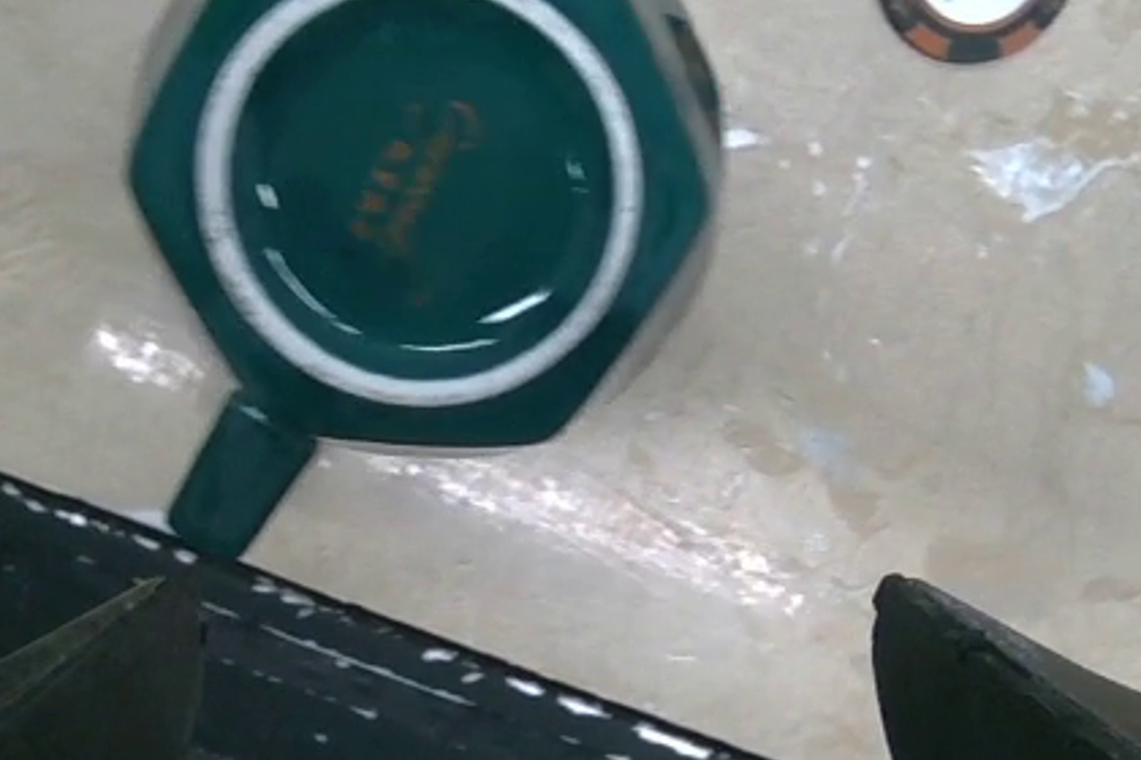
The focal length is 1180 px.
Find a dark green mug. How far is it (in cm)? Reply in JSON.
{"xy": [433, 142], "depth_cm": 12.3}
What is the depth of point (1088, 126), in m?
0.236
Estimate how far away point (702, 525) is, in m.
0.257
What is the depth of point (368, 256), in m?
0.125
